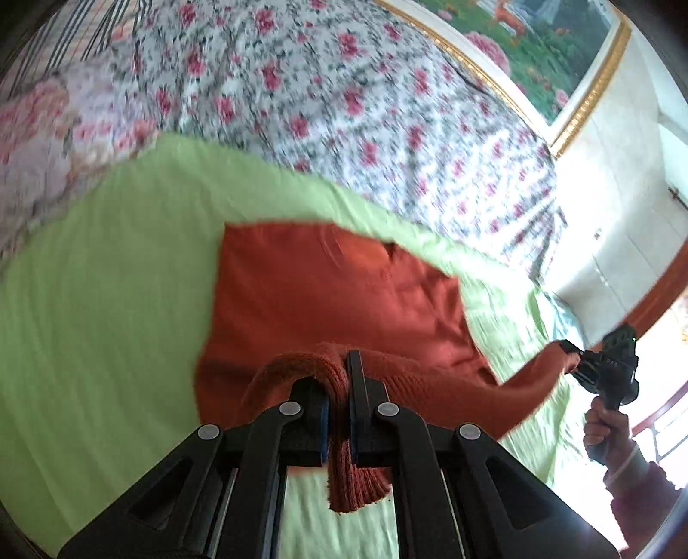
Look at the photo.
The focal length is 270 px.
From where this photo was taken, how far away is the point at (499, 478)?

4.7 cm

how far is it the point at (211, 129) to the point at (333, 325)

39.1 cm

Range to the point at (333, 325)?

31.5 cm

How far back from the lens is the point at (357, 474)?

9.1 cm

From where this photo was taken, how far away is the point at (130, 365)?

19.5 cm

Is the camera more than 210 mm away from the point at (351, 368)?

no

